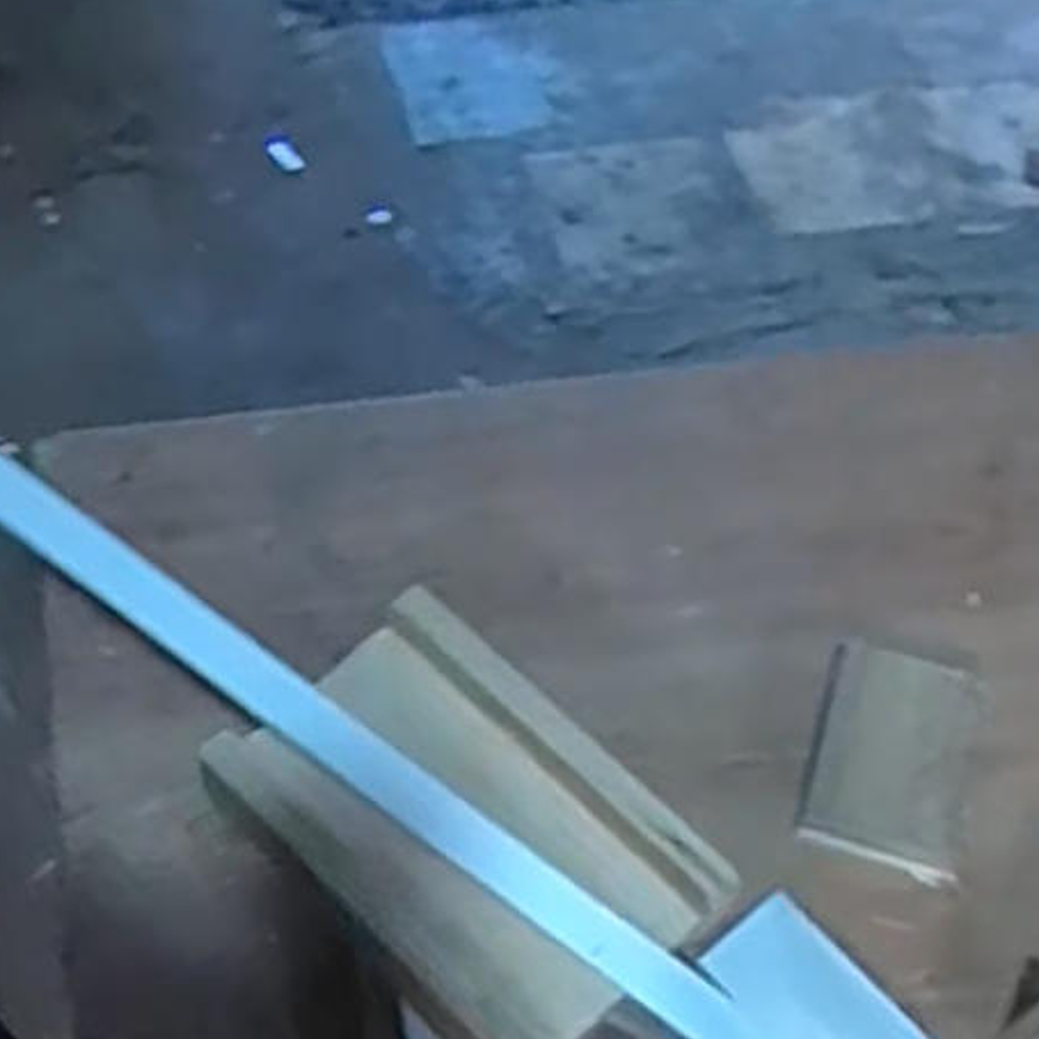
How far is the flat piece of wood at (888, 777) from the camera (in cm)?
81.7
